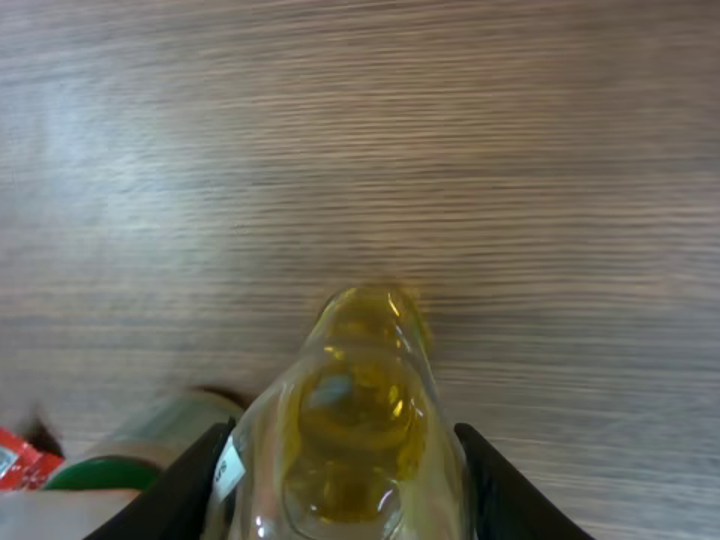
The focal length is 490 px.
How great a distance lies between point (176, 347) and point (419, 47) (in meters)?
0.156

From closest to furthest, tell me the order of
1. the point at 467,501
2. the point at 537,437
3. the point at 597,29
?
the point at 467,501
the point at 597,29
the point at 537,437

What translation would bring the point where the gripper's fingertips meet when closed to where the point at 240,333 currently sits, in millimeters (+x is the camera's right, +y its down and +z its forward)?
(-47, -8, 109)

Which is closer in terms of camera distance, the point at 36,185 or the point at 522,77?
the point at 522,77

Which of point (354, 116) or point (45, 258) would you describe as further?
point (45, 258)

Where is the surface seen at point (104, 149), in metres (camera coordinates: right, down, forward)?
(-0.107, -0.051, 0.199)

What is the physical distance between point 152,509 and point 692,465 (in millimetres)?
206

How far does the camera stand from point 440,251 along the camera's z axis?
0.189m

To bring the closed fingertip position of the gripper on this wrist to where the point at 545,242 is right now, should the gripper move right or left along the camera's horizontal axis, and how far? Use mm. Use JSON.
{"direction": "right", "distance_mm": 73}

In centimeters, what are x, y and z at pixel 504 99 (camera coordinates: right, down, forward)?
(5.3, -6.2, 17.8)

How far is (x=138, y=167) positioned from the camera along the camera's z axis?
19.8 centimetres

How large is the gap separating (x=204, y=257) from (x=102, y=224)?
1.88 inches

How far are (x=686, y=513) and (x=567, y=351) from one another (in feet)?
0.262

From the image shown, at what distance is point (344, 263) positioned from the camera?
19.4 cm

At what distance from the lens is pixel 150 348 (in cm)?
20.9

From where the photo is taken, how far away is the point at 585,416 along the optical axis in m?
0.192

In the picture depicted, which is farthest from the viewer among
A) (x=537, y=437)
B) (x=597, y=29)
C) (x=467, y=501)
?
(x=537, y=437)

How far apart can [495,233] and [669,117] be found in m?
0.071

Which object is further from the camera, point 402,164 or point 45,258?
point 45,258

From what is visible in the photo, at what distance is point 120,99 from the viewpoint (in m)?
0.195

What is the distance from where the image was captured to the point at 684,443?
18.9 centimetres

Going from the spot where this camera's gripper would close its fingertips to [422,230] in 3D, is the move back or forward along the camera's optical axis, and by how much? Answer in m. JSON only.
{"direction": "forward", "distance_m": 0.094}

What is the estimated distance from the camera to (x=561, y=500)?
7.78 inches

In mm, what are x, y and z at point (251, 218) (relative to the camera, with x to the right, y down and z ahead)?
(-44, -21, 196)

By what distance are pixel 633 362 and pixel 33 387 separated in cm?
25.8

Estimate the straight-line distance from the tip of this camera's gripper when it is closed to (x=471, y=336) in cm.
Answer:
10.9

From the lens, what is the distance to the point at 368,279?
19.4 centimetres
